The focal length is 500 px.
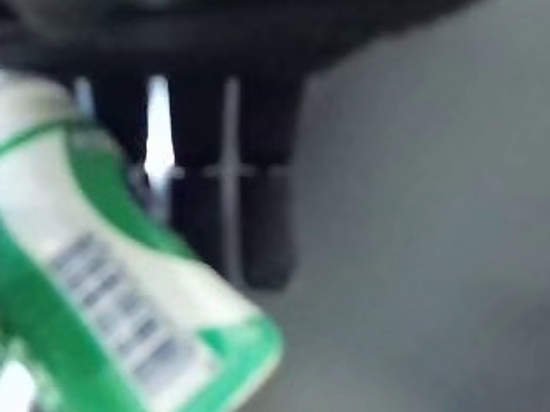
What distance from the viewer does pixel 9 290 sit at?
7.5 cm

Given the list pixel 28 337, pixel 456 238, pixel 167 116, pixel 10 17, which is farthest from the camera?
pixel 456 238

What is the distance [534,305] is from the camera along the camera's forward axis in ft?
1.430

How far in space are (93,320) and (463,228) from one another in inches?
16.00

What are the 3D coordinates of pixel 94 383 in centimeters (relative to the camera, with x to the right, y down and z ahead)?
(-2.7, 2.6, 7.1)

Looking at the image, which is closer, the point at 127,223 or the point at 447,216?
the point at 127,223

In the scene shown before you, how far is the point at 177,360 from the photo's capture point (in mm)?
73

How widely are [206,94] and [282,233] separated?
4.5cm

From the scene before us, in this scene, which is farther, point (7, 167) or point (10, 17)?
point (7, 167)

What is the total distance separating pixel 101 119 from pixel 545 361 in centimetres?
43.1

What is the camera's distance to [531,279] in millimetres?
436

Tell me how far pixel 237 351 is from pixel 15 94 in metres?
0.058

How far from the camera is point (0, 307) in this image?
0.075 meters

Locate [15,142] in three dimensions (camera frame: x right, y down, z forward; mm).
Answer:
(-44, -11, 77)

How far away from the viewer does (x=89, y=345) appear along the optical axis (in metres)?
0.073

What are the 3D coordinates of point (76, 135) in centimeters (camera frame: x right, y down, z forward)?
(-3.5, -1.3, 8.4)

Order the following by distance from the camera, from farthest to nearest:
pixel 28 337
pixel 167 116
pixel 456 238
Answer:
pixel 456 238 > pixel 167 116 > pixel 28 337

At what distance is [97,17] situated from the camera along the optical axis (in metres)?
0.053

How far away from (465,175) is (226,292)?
15.44 inches

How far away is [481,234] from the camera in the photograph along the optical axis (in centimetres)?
43.9

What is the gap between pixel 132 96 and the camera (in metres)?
0.105

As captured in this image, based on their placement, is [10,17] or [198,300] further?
[198,300]
